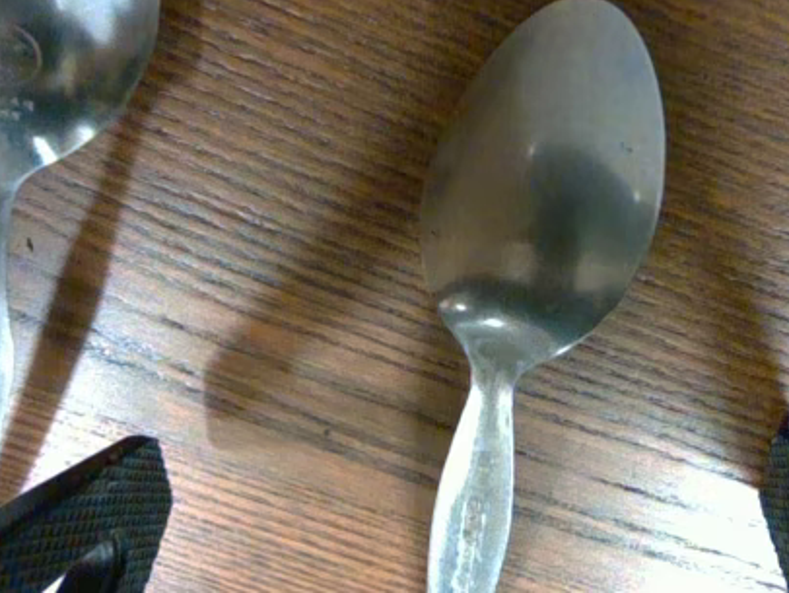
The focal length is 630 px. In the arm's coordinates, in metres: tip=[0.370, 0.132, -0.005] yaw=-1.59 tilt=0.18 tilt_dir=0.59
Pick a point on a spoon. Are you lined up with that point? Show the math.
Spoon: pixel (543, 185)
Where the gripper would land: (464, 468)
Offset right in the picture ≈ 0.009 m
Offset up in the picture ≈ 0.046 m
Picture right, in the arm's axes = (cos(yaw), sin(yaw)) = (cos(-1.59), sin(-1.59)) = (-0.019, -1.000)
Picture up, in the arm's axes = (-sin(yaw), cos(yaw)) = (1.000, -0.019)
Move = offset right · picture right + offset up · picture up = 0.009 · (-0.019, -1.000) + 0.046 · (1.000, -0.019) = (0.046, -0.010) m
Goal = tip + move = (0.370, 0.132) + (0.046, -0.010) = (0.416, 0.122) m
Length of the move = √(0.046² + (-0.010)²) = 0.047 m
Lined up (within 0.02 m)? 0.047 ≥ 0.02, so no
